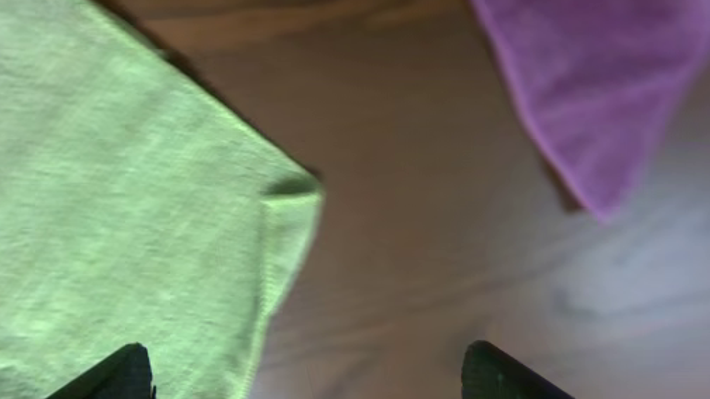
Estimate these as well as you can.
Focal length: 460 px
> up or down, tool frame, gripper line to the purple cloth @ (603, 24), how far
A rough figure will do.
0.06 meters up
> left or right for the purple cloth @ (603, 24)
Right
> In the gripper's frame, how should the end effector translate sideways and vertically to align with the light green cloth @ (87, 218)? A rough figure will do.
0.10 meters to the left, 0.02 meters down
